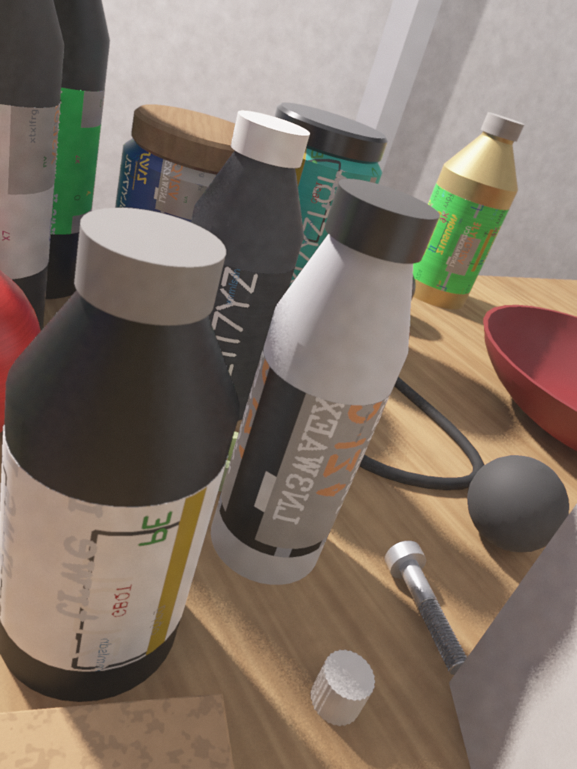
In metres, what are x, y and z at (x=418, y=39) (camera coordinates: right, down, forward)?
(0.546, -1.445, 2.514)

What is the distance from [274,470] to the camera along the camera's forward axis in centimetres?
19.5

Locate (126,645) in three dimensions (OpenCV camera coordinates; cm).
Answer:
(-4.3, 6.9, 16.0)

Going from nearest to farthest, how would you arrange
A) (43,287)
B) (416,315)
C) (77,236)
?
(43,287) < (77,236) < (416,315)

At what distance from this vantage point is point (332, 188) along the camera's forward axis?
1.136 feet

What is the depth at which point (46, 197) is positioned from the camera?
0.892 feet

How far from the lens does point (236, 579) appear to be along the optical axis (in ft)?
0.717

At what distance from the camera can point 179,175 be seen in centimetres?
28.9

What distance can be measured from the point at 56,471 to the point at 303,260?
26.7cm

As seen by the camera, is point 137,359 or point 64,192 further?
point 64,192

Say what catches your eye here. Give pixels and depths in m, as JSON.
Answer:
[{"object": "bottle", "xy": [321, 384], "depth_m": 0.176}, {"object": "cap", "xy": [342, 687], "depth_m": 0.178}]

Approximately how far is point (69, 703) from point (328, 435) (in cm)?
10.5

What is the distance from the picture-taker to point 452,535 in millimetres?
272

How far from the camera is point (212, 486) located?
14.7cm

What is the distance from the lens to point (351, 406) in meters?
0.180

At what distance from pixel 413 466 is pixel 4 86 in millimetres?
247

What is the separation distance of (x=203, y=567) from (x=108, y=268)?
0.137 m

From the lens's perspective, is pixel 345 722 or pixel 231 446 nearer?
pixel 345 722
